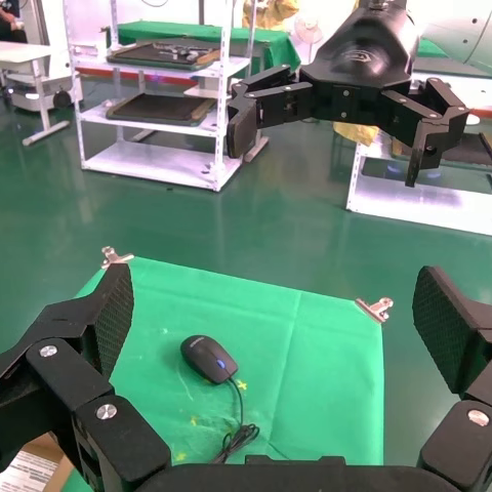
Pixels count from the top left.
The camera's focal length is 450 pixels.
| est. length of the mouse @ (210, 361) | 91 millimeters |
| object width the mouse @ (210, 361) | 55 millimeters |
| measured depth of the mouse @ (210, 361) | 688 millimeters |
